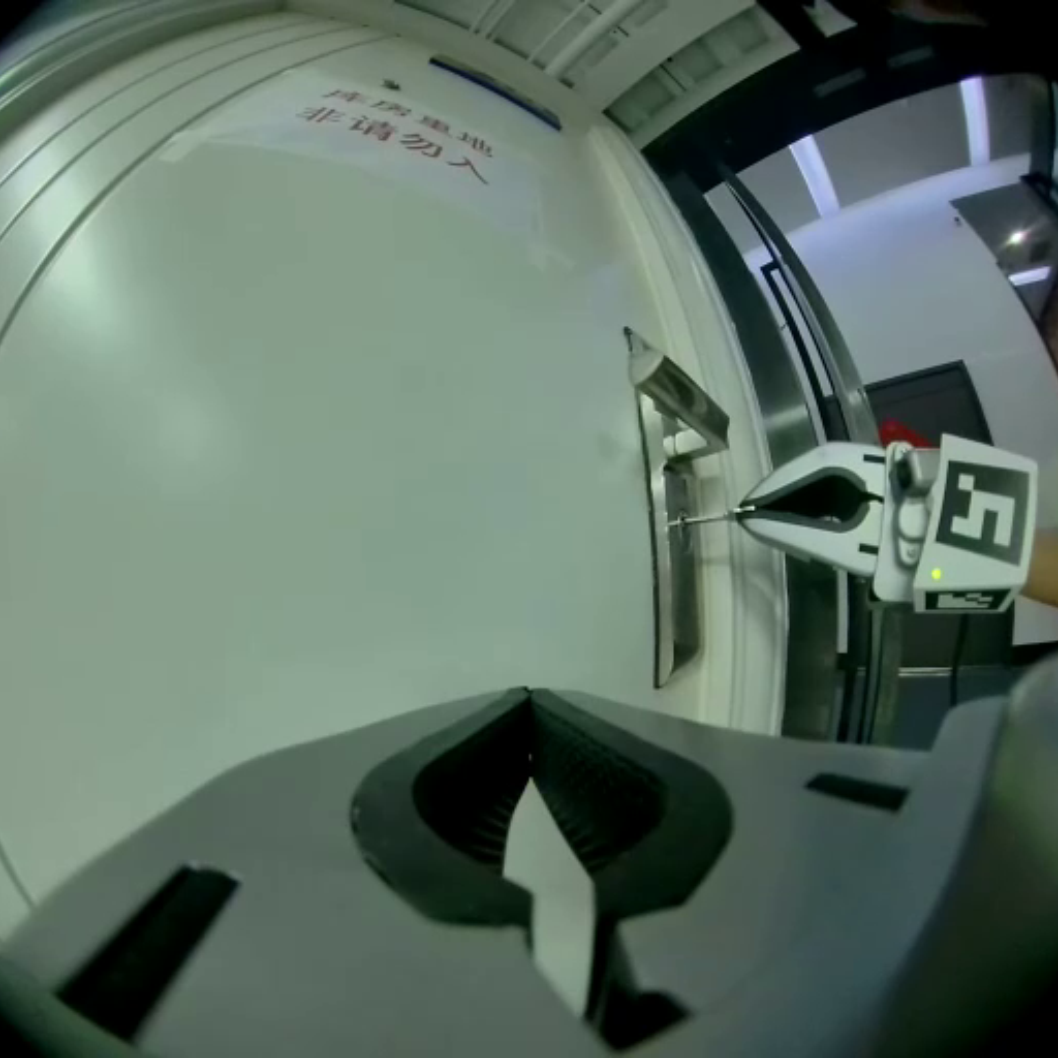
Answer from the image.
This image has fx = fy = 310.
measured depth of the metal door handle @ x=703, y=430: 208 mm
